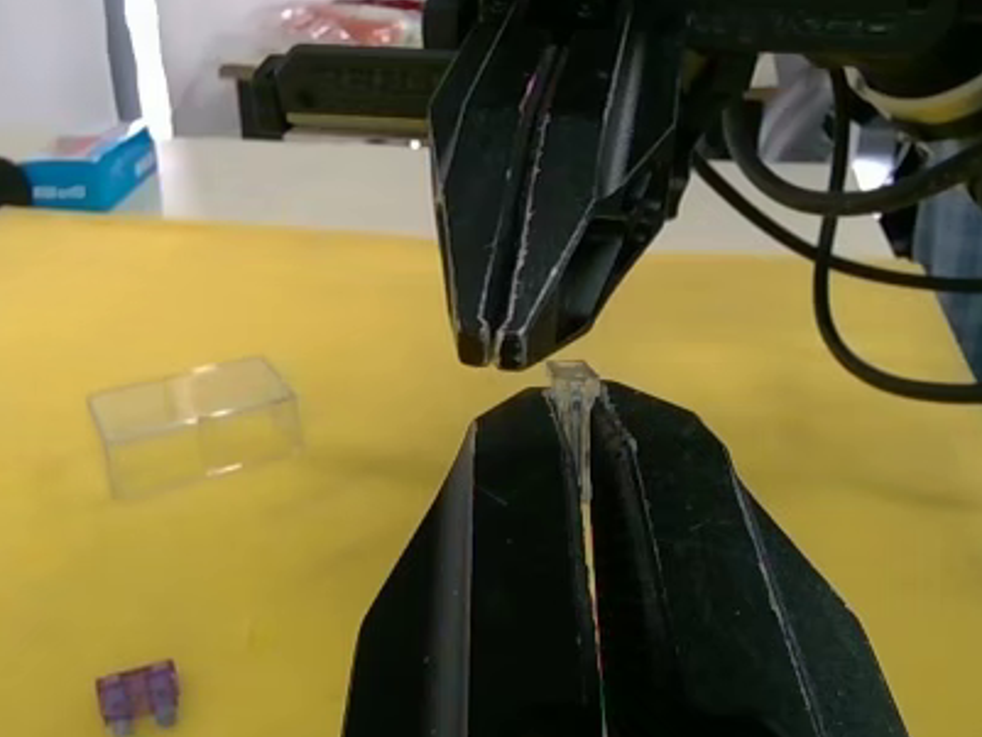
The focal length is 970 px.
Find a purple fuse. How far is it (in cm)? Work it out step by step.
Pixel: (138, 691)
Endpoints: (99, 709), (180, 691)
Size in the image = √((180 - 99)² + (709 - 691)²) = 83 px
Physical size ≈ 1.9 cm
Depth = focal length · physical size / size in the image = 970 · 1.9 / 83 = 22.2 cm
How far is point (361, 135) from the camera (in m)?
0.182
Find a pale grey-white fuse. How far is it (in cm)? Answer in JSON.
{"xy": [574, 388], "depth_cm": 9.5}
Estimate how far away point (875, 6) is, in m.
0.154
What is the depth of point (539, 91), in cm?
13.7
